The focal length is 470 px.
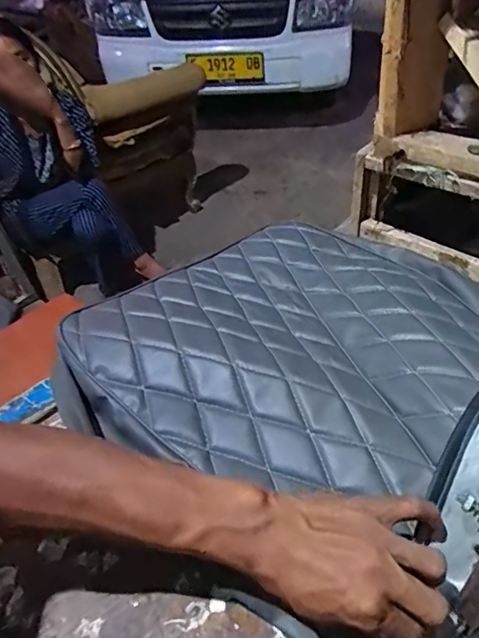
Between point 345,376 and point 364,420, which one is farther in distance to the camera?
point 345,376

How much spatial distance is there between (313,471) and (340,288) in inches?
11.09

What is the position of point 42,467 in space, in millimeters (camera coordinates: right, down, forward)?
(-126, 97, 319)

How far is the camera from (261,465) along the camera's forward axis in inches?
17.78

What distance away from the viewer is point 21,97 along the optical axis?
4.290ft

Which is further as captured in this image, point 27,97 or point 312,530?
point 27,97

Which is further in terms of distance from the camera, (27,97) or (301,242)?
(27,97)

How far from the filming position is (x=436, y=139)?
0.603m

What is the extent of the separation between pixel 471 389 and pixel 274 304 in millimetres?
273

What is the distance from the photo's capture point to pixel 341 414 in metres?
0.470

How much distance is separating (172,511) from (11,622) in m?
0.181

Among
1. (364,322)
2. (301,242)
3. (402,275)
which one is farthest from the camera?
(301,242)

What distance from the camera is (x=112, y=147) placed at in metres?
1.860

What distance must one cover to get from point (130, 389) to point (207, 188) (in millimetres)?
2366

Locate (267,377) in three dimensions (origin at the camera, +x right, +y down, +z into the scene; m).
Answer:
(0.032, 0.063, 0.501)

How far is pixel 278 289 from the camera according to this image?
0.656m

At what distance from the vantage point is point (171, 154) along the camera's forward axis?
2227 mm

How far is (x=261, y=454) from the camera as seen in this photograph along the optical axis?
1.497ft

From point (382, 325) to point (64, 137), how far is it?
1.297 m

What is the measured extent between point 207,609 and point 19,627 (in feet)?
0.476

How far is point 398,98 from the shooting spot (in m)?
0.579

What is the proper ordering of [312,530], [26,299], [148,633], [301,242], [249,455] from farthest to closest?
[26,299]
[301,242]
[249,455]
[148,633]
[312,530]

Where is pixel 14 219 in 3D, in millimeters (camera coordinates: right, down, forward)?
(-776, -349, 1715)
